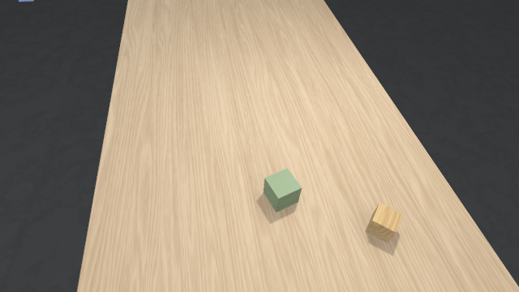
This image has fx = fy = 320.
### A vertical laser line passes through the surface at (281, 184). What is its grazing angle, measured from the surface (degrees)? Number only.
90

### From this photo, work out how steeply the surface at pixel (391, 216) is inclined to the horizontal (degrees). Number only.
0

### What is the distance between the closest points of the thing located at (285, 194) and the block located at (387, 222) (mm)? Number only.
118

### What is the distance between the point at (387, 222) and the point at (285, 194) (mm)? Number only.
161

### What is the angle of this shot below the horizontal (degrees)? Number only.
49

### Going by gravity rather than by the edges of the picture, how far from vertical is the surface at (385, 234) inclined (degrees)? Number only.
0

